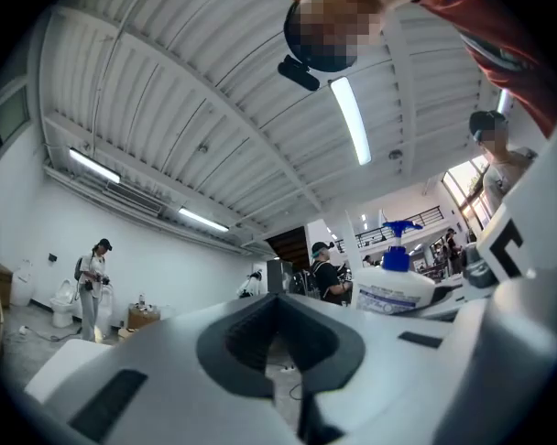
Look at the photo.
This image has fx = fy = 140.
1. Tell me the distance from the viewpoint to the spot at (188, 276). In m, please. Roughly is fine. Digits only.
2.90
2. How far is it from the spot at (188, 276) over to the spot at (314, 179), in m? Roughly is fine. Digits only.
3.60
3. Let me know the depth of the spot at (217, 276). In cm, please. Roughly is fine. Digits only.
357
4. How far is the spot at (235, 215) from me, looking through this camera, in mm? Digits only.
2985
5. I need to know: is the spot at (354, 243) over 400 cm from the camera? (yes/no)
no
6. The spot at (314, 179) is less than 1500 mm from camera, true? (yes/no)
no
